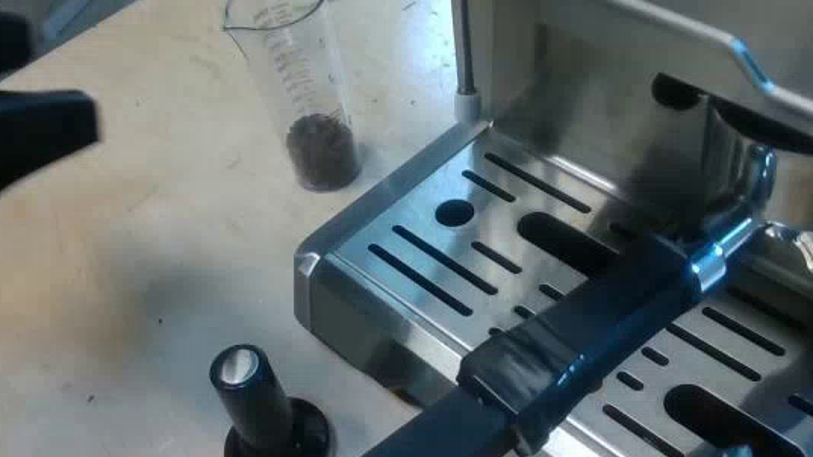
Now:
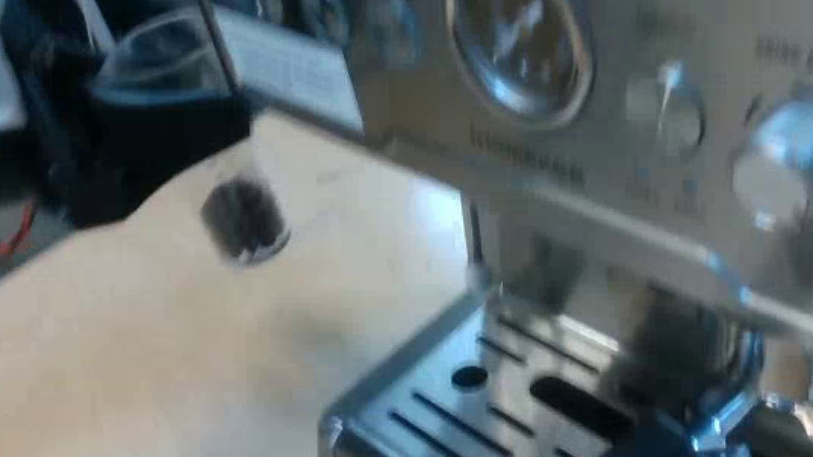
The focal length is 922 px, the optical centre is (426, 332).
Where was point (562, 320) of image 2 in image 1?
[553, 160]
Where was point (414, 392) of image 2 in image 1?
[395, 225]
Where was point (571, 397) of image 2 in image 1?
[560, 237]
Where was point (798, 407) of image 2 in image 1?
[802, 236]
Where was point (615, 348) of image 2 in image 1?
[608, 189]
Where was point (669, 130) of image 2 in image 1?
out of view
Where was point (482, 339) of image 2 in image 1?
[468, 175]
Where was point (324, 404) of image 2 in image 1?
[301, 238]
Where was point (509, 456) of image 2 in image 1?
[493, 292]
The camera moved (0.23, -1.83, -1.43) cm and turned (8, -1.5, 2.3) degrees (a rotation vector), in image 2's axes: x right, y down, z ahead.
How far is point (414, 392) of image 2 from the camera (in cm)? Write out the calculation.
Match in image 1: (395, 225)
Lens distortion: small
Corrected for the turn = (395, 225) rotated by (-8, 1.5, -2.3) degrees = (418, 355)
Disparity in y = 355 - 392 = -37 px
Pixels from centre = 355 - 332 = 23 px
Depth = (focal length × move down - pixels from centre × move ahead) / disparity = (922 × (-1.83) - 23 × (-1.43)) / (-37) = (-1687.26 - (-32.89)) / (-37) = -1654.37 / (-37) = 44.7 cm
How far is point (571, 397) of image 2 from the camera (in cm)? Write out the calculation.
Match in image 1: (560, 237)
Lens distortion: small
Corrected for the turn = (560, 237) rotated by (-8, 1.5, -2.3) degrees = (583, 360)
Disparity in y = 360 - 397 = -37 px
Pixels from centre = 360 - 332 = 28 px
Depth = (focal length × move down - pixels from centre × move ahead) / disparity = (922 × (-1.83) - 28 × (-1.43)) / (-37) = (-1687.26 - (-40.04)) / (-37) = -1647.22 / (-37) = 44.5 cm
